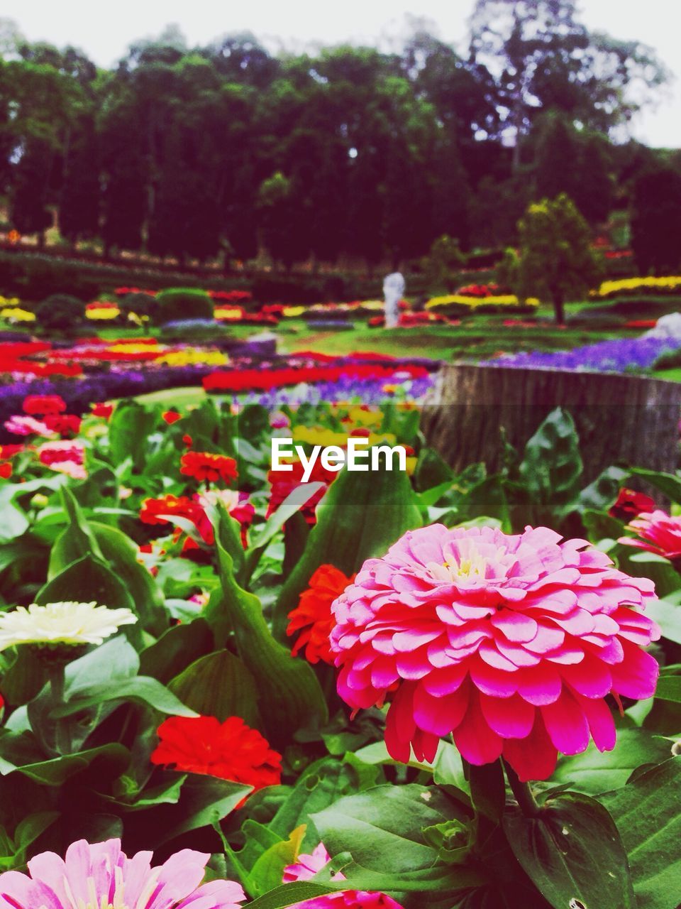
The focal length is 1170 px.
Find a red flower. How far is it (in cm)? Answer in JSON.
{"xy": [218, 750], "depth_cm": 51.0}
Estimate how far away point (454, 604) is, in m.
0.370
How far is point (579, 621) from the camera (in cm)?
36.5
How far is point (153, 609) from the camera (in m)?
0.625
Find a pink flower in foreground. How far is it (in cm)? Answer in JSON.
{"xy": [495, 645], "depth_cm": 36.4}
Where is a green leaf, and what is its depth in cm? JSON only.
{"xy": [269, 661], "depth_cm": 54.9}
